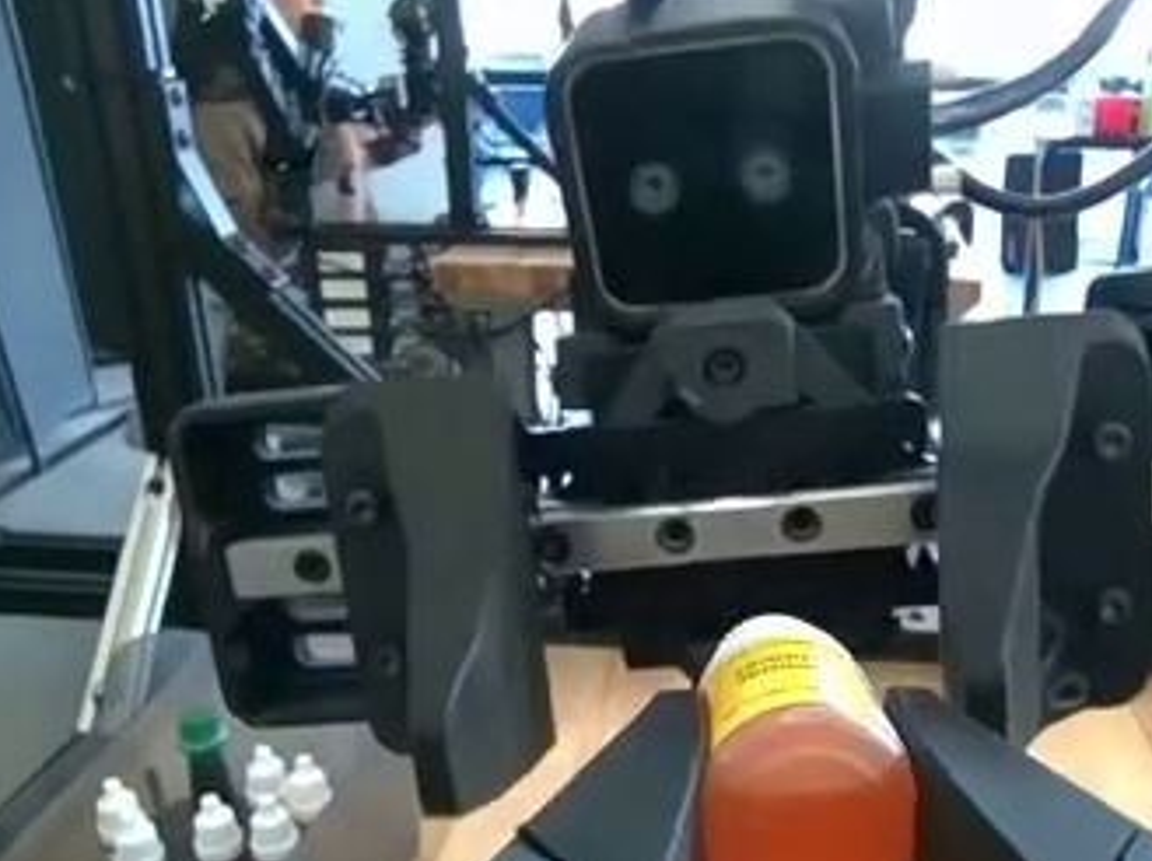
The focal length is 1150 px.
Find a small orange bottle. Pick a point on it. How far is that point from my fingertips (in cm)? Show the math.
Where the fingertips would meet: at (818, 746), depth ≈ 10.9 cm
Small orange bottle: at (800, 792), depth ≈ 8.9 cm
Forward = object depth − fingertip depth = 8.9 − 10.9 = -2.0 cm
Right of the fingertips ≈ -0.3 cm
Down from the fingertips ≈ 0.0 cm
Total distance = √(forward² + right² + down²) = √((-2.0)² + (-0.3)² + 0.0²) = 2.0 cm
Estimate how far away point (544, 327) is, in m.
1.70
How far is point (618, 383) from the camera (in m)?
0.19
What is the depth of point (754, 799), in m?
0.09
